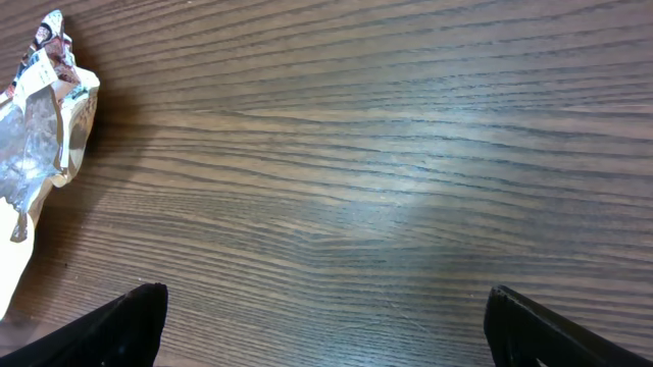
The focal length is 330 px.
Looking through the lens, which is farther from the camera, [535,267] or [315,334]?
[315,334]

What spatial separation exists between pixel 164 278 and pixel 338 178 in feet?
0.453

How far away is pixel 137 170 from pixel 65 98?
61 mm

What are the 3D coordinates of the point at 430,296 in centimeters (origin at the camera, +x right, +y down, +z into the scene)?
(5.6, 6.0, 17.4)

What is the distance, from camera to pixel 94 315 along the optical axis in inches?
2.82

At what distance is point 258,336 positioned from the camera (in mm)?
201

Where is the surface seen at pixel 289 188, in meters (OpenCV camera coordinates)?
(-0.021, 0.004, 0.201)

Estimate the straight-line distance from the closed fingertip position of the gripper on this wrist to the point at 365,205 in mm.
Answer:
97

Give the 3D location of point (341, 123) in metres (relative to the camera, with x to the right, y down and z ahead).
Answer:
(0.010, -0.034, 0.194)

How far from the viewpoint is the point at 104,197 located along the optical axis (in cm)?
24.3

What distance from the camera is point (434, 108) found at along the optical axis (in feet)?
0.587

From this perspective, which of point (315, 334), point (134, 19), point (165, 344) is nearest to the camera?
point (315, 334)

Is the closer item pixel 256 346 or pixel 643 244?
pixel 643 244

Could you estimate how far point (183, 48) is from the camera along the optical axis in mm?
230

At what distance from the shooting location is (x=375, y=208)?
18.5 cm

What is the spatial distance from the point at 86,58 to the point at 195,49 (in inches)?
4.04

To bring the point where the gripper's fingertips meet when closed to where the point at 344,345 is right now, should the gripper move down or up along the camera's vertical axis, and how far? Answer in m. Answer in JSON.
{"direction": "down", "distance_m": 0.057}

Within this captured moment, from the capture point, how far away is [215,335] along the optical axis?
210 mm

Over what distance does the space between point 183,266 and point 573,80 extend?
248 millimetres

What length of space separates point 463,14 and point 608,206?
11.9 cm

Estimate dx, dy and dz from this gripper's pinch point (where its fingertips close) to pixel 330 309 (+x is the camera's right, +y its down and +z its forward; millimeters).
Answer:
(4, 38, 94)

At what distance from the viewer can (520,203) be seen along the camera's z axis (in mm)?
164

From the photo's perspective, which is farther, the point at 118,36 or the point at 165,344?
the point at 118,36

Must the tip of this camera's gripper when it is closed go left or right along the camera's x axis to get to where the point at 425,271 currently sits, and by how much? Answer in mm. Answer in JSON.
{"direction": "right", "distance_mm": 55}

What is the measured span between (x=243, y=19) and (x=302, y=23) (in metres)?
0.043

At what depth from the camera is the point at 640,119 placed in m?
0.152

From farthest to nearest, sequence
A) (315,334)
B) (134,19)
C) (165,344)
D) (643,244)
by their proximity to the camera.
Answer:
1. (134,19)
2. (165,344)
3. (315,334)
4. (643,244)
